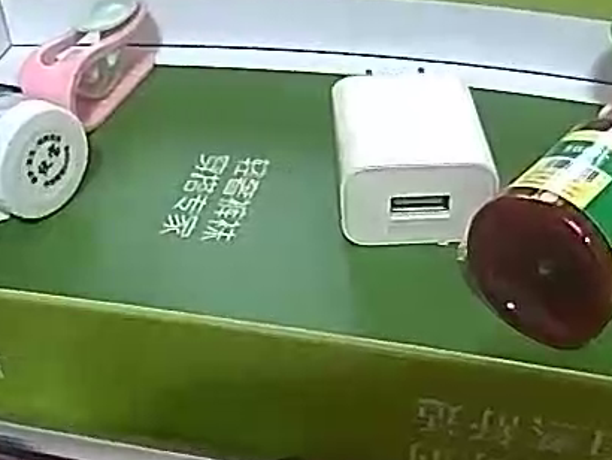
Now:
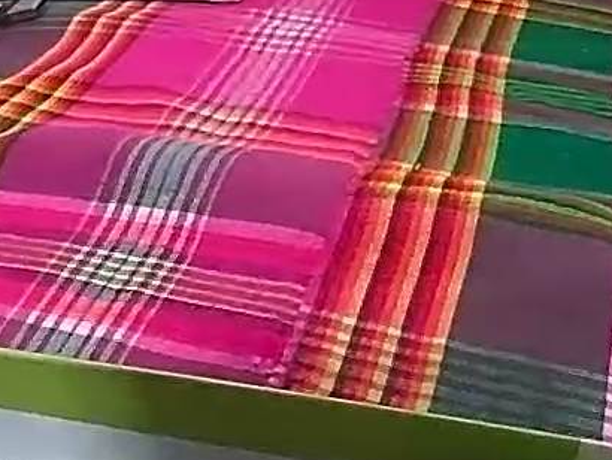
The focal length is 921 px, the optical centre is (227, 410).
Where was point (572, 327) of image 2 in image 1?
out of view
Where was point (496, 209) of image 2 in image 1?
out of view
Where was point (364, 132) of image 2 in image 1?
out of view
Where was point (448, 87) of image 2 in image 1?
out of view
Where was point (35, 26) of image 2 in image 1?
out of view
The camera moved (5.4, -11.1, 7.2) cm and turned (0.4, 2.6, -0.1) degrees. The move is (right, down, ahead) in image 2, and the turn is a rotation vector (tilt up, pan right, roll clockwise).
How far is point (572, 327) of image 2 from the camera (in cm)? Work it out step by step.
Match in image 1: out of view, so can't triangulate
Depth by eye ≈ 19.2 cm
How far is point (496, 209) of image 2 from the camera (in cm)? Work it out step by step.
Match in image 1: out of view, so can't triangulate
Depth by eye ≈ 20.8 cm
